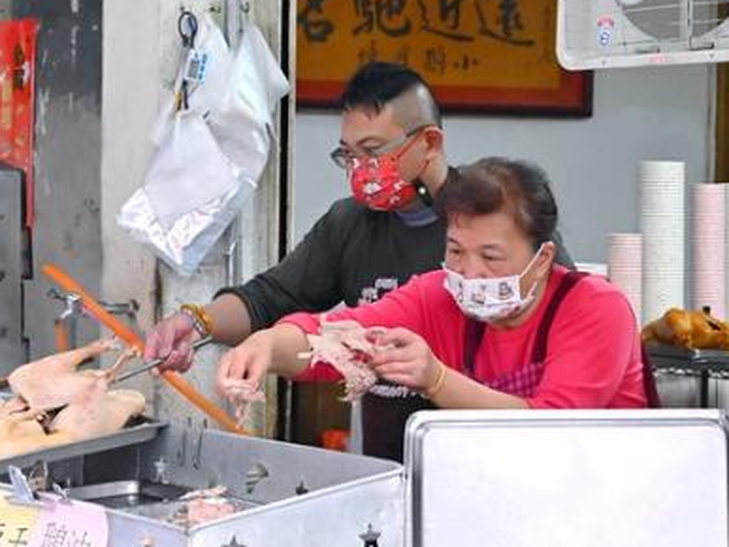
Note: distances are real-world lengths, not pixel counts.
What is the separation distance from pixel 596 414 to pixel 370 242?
171 cm

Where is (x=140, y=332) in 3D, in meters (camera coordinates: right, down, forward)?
(-0.60, 0.16, 5.56)

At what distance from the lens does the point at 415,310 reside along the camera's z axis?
12.4 ft

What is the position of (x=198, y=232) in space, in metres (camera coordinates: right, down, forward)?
(-0.43, -0.10, 5.37)

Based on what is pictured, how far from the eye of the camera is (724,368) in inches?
236

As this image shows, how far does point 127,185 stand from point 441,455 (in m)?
2.85

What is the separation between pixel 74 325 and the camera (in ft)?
19.3

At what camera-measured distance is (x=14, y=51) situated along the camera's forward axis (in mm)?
6872

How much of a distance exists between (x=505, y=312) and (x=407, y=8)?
429 centimetres

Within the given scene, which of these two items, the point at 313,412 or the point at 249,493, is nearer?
the point at 249,493

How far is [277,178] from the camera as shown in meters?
5.62

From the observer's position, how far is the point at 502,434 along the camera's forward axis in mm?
3035

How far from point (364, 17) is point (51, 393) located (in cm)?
412

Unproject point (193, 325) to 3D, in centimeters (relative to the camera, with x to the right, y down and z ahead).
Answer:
(-32, 10, 384)

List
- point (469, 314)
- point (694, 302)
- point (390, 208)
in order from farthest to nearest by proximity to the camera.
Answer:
1. point (694, 302)
2. point (390, 208)
3. point (469, 314)

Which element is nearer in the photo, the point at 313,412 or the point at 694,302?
the point at 313,412

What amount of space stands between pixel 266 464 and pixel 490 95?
15.3 ft

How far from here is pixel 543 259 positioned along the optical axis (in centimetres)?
350

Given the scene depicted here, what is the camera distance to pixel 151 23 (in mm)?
5522

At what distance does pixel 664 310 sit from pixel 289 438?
184cm

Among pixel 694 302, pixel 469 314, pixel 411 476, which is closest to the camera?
pixel 411 476

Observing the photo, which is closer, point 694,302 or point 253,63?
point 253,63

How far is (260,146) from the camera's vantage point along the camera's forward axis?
541 centimetres
